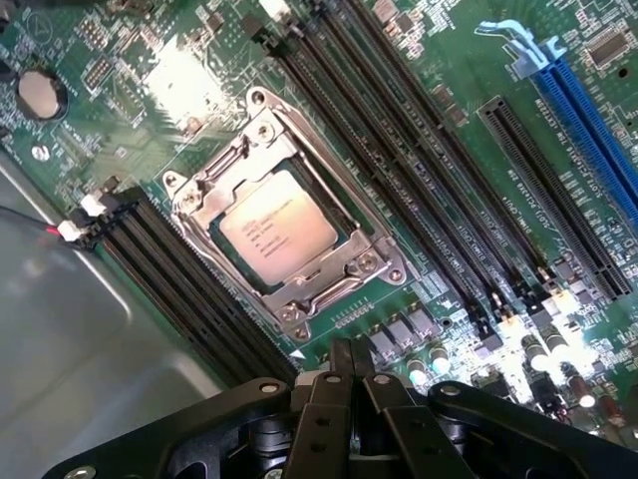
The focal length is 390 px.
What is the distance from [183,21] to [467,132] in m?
0.122

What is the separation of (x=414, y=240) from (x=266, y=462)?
0.101 m

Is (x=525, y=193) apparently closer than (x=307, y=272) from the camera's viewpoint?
Yes

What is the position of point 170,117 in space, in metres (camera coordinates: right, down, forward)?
(-0.065, -0.056, 0.173)

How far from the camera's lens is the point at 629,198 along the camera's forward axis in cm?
13.7

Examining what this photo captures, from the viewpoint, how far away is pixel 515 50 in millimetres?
138

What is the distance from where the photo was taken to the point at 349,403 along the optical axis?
0.313 feet

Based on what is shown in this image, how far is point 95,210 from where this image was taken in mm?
174

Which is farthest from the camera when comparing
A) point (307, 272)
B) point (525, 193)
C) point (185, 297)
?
point (185, 297)

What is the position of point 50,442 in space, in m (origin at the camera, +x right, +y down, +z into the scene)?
(-0.100, 0.074, 0.145)

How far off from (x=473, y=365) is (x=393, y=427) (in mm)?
116

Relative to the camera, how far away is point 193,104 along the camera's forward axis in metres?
0.169

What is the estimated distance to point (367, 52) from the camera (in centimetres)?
14.6

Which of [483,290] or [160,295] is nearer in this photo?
[483,290]

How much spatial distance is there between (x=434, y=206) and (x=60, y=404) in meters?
0.169

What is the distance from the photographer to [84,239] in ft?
0.614

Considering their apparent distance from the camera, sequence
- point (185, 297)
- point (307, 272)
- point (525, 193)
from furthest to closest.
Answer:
point (185, 297), point (307, 272), point (525, 193)

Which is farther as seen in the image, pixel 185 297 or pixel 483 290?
pixel 185 297

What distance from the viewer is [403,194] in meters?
0.160

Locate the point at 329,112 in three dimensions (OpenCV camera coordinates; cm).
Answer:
(0.4, -5.2, 15.4)

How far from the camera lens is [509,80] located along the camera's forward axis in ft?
0.466

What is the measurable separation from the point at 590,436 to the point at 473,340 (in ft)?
0.323

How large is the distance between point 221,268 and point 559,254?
0.486ft
